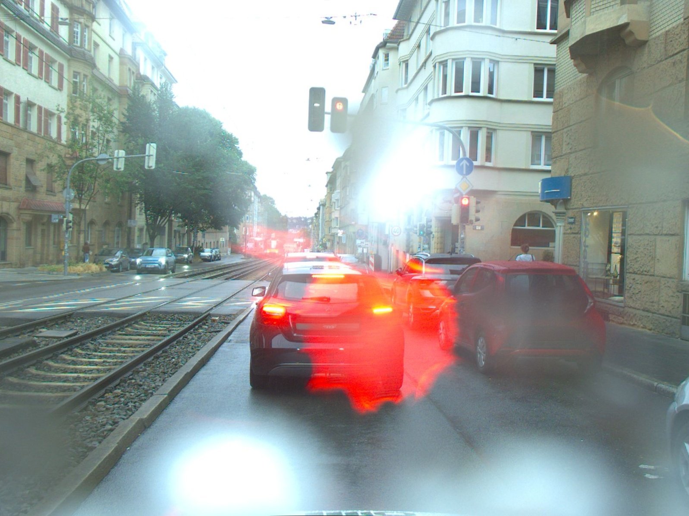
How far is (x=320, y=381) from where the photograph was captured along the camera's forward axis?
24.6 ft

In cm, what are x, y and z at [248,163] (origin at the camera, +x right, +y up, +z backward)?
(-1099, 1037, -7932)

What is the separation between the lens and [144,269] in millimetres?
42493

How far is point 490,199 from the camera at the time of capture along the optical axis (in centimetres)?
3470

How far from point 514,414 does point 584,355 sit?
1.24 meters

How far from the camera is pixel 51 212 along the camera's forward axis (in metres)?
41.7

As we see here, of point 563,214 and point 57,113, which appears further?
point 57,113

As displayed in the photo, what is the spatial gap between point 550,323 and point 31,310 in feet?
37.6

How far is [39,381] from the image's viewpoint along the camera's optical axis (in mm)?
8778

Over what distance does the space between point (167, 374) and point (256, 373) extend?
5.27 feet

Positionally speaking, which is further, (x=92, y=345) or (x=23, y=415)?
(x=92, y=345)

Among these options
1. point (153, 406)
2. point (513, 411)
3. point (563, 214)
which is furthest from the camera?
point (563, 214)

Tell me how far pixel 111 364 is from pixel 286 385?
3.81 meters

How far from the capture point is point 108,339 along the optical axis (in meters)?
12.5

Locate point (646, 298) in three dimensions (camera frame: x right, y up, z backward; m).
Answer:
(6.09, -0.77, -14.22)

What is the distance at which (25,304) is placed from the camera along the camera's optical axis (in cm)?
1733

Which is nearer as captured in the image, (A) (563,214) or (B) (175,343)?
(B) (175,343)

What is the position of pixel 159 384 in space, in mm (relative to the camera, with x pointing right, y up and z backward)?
(-2127, -1390, -7950)

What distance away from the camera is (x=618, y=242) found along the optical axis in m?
19.1

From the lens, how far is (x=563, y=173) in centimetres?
1897

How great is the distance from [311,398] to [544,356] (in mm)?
3466

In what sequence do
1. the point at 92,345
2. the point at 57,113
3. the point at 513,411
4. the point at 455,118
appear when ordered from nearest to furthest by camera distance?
the point at 513,411 < the point at 92,345 < the point at 455,118 < the point at 57,113

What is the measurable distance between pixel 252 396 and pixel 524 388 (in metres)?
3.51
